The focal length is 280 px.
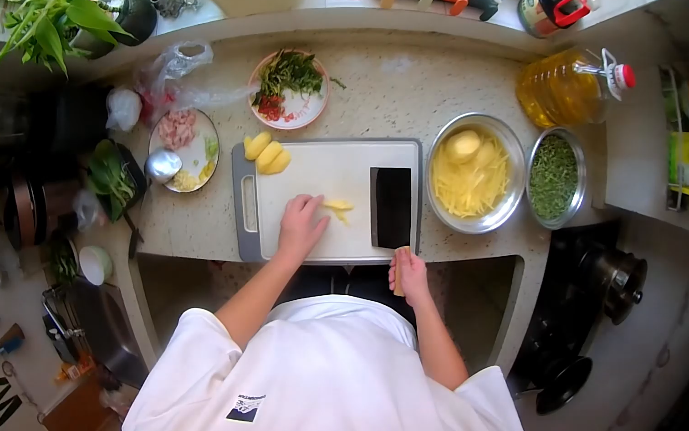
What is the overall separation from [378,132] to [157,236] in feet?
2.116

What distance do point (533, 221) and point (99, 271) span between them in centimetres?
126.9

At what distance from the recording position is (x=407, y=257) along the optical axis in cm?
59.2

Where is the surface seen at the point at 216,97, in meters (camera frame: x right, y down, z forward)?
(-0.270, -0.251, 0.519)

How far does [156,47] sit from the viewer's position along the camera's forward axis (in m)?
0.461

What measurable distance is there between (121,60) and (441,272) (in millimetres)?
1719

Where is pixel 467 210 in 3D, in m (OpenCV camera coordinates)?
(0.281, -0.007, 0.599)

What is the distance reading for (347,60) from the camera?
571 millimetres

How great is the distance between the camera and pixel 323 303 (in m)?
0.577

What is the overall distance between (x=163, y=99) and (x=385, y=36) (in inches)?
20.19

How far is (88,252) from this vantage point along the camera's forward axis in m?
0.594

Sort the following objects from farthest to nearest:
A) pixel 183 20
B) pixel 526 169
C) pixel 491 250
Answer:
pixel 491 250, pixel 526 169, pixel 183 20

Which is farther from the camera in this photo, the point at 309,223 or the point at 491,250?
the point at 491,250

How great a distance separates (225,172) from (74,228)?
0.662 meters

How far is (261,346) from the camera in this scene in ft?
1.198

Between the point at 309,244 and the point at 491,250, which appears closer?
the point at 309,244

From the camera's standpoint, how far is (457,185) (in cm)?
59.8

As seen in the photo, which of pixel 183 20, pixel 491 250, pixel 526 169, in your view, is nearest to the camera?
pixel 183 20

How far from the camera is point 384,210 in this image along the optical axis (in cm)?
61.9

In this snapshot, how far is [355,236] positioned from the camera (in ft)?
2.113

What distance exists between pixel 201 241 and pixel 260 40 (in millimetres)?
517

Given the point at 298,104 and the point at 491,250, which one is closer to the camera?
the point at 298,104

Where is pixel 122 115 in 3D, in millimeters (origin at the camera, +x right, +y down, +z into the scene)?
(-525, -229, 484)
